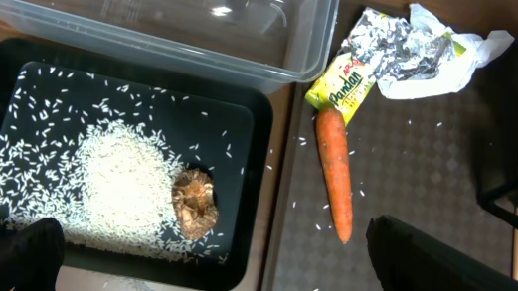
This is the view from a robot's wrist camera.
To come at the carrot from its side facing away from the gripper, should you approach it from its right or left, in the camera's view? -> right
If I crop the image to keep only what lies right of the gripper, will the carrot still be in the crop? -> yes
